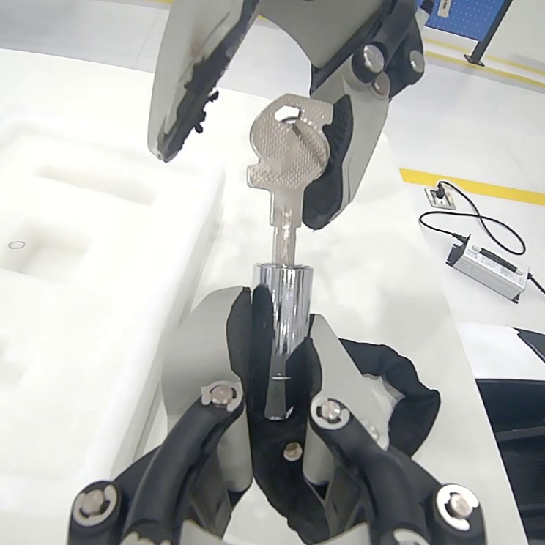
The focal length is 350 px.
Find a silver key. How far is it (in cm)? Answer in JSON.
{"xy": [287, 138], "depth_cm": 10.5}
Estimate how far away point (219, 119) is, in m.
0.449
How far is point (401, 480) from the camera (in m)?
0.071
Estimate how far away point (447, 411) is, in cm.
28.8
